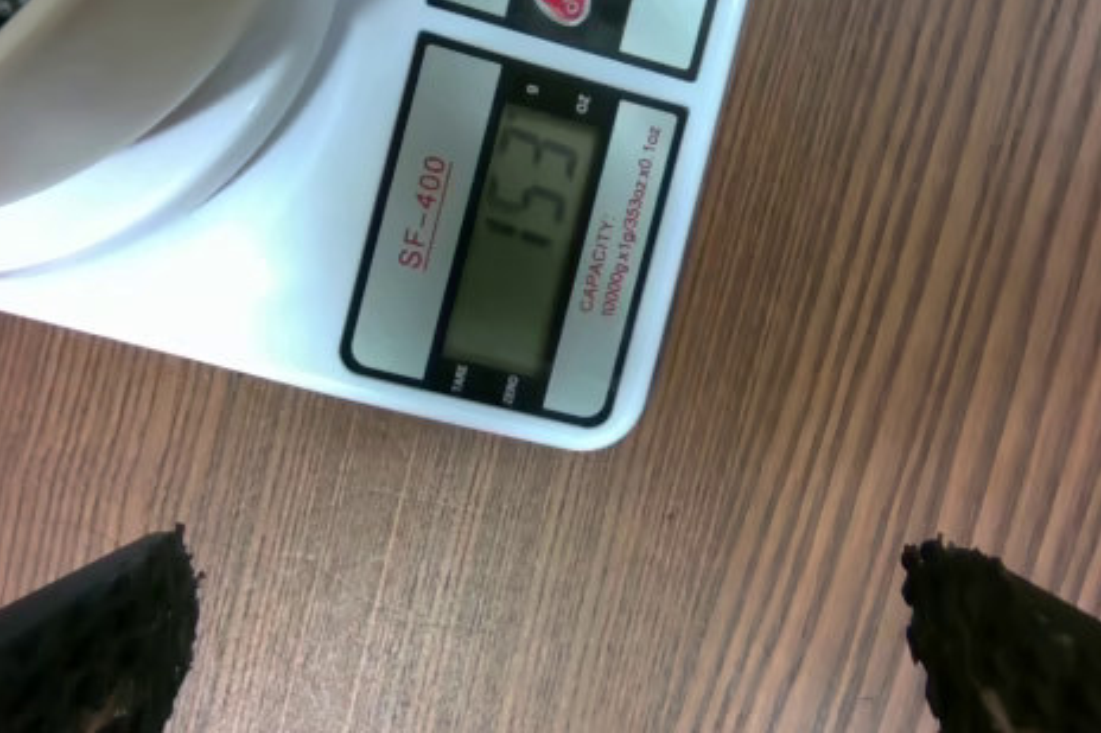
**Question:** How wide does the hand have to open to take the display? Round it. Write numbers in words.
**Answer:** Two centimetres

